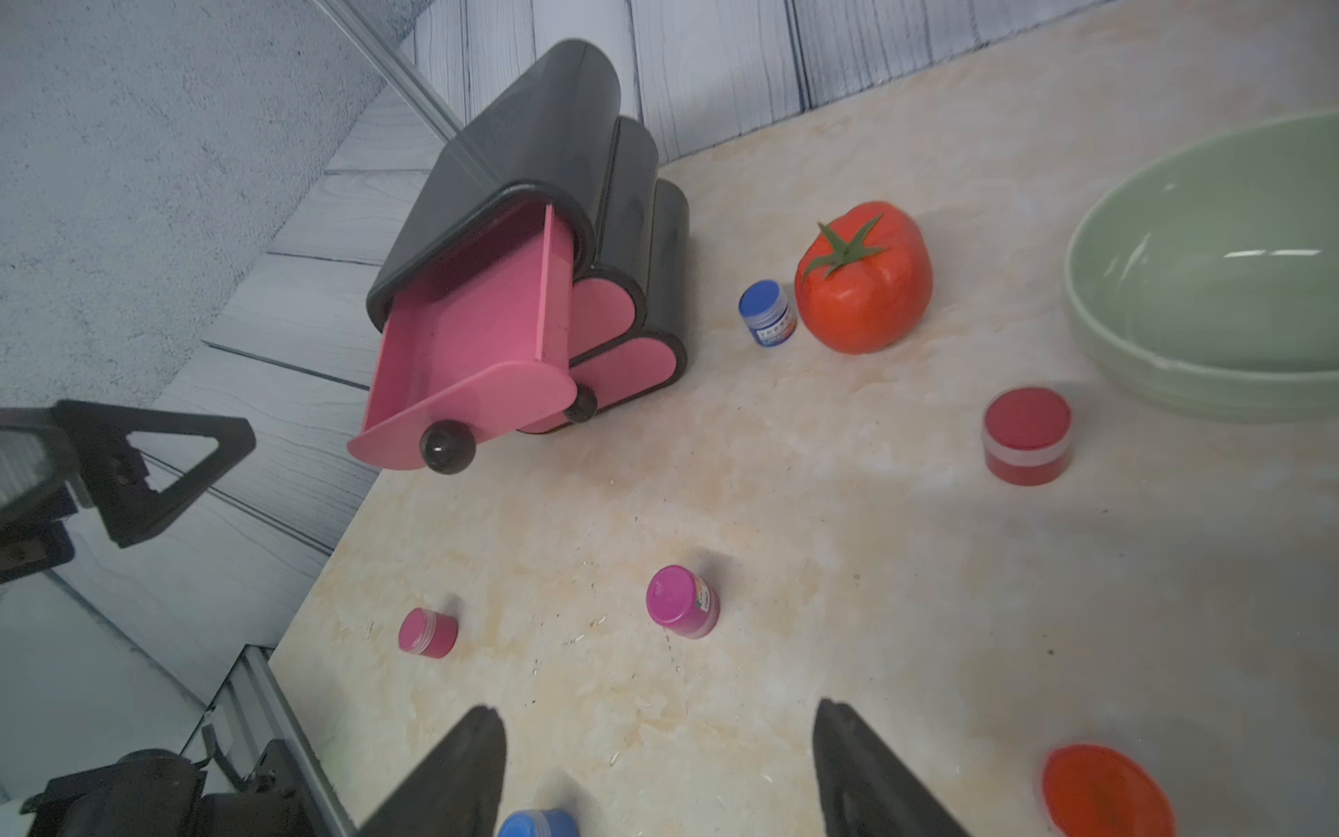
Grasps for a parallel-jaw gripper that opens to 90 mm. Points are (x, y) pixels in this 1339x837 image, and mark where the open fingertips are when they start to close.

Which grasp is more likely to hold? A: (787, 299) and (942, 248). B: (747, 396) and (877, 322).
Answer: A

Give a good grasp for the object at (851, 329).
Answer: [[785, 314], [942, 245]]

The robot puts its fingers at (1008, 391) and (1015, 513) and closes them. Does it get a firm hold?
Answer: Yes

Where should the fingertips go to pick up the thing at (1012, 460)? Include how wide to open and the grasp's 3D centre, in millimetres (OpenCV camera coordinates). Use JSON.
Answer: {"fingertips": [[958, 446], [1102, 451]], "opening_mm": 54, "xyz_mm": [173, 2, 222]}

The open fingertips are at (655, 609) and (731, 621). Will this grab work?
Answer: Yes

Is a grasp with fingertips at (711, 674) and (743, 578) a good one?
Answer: No

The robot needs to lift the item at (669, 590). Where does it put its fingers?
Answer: [[672, 654], [710, 563]]

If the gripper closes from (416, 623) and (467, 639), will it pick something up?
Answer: Yes

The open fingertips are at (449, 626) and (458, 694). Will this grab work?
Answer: No

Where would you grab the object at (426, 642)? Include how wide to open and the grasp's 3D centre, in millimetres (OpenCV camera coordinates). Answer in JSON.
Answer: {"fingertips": [[425, 672], [451, 602]], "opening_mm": 52, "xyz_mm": [-187, 151, 395]}

